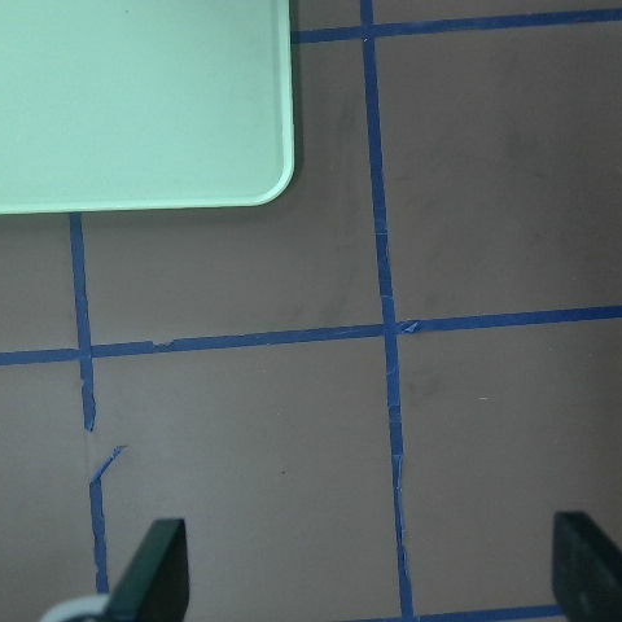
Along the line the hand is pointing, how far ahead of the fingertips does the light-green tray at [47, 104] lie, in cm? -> Approx. 33.3 cm.
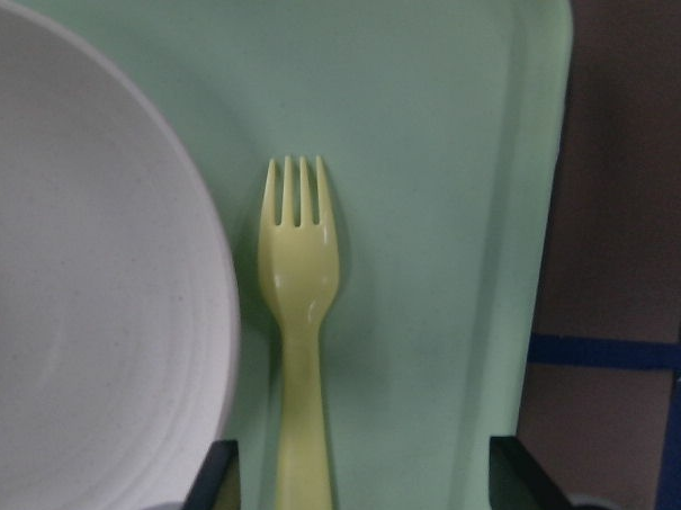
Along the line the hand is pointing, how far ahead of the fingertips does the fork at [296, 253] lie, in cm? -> Approx. 1.9 cm.
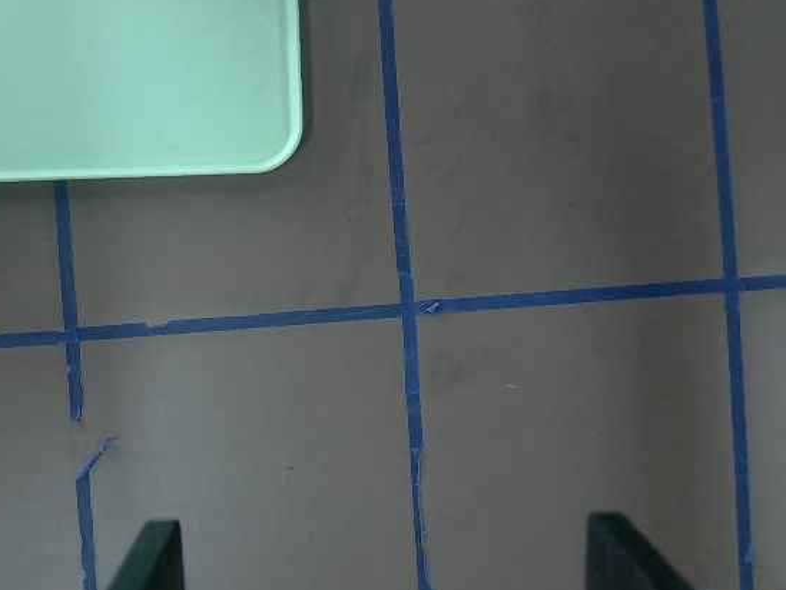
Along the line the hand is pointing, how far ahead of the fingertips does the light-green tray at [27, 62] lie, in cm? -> Approx. 33.3 cm.
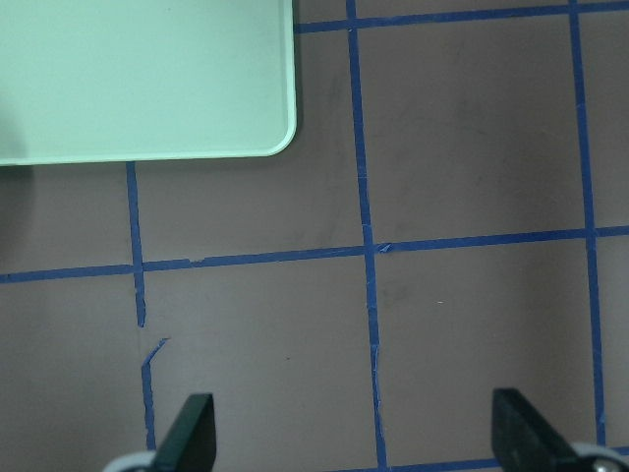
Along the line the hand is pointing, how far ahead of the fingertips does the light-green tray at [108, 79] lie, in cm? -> Approx. 33.4 cm.
